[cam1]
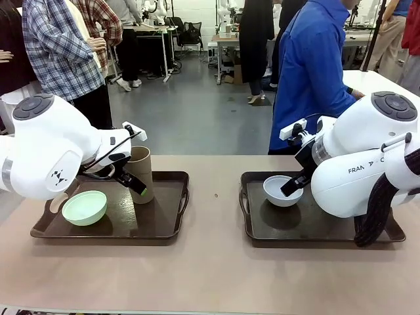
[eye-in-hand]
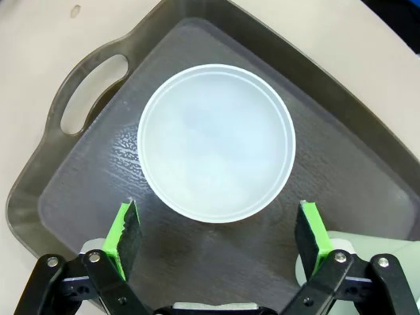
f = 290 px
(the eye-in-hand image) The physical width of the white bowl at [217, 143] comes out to 11.4 cm.
